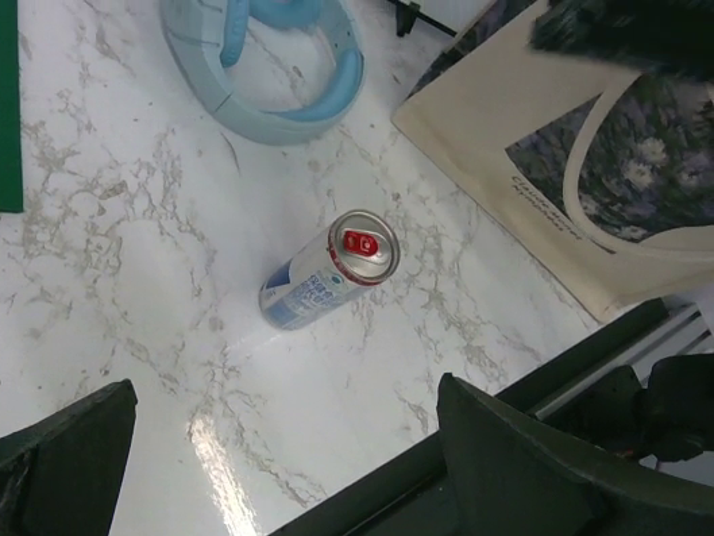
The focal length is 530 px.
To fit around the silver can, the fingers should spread 4.8 cm.
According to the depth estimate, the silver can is 34.1 cm from the camera.
